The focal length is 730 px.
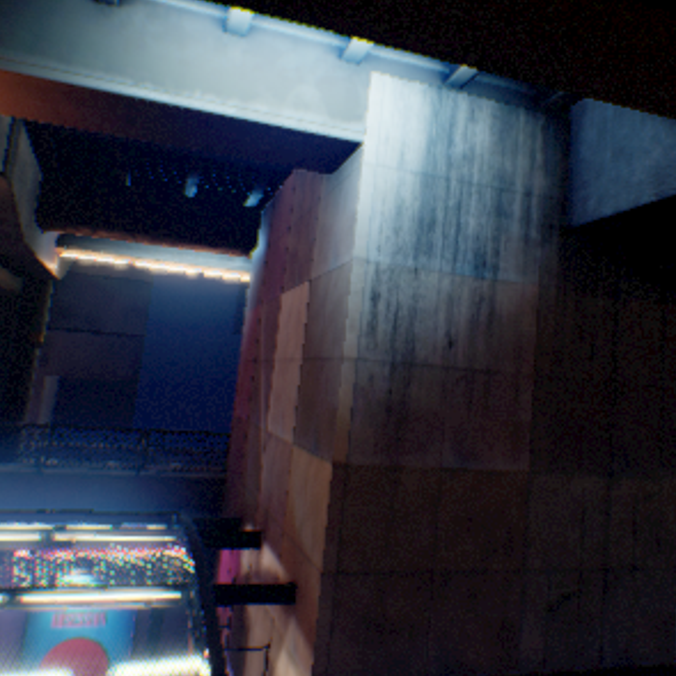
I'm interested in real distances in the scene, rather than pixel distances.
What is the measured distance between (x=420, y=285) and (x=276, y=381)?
5.85m

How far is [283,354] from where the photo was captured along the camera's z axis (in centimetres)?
1590

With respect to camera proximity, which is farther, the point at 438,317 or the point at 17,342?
the point at 17,342

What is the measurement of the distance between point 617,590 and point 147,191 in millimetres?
15982

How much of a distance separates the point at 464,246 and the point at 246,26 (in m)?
4.64

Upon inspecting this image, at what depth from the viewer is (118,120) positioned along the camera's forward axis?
11563mm

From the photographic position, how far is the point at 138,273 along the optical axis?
42090 millimetres

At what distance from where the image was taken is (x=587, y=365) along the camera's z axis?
12.0m

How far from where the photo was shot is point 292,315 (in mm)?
15406

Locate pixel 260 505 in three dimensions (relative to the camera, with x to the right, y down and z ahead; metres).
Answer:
(-1.53, 3.45, 16.39)

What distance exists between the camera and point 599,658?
11.9 m

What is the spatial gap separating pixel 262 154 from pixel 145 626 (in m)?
14.8

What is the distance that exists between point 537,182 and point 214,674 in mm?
8496

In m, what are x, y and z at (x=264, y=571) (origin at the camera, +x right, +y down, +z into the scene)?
(-1.29, 4.40, 15.00)

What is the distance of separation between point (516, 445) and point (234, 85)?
7029 mm

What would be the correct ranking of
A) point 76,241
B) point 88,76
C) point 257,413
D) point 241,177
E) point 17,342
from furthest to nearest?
1. point 17,342
2. point 76,241
3. point 241,177
4. point 257,413
5. point 88,76

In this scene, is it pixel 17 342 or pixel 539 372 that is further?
pixel 17 342

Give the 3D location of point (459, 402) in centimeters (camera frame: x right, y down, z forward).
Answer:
(194, 95, 1144)

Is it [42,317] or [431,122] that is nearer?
[431,122]

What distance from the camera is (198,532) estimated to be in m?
14.8

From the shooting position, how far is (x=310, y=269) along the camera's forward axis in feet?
46.3

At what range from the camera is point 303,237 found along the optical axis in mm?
15197

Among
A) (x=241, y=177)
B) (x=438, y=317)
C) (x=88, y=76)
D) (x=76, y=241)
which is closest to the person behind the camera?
(x=88, y=76)
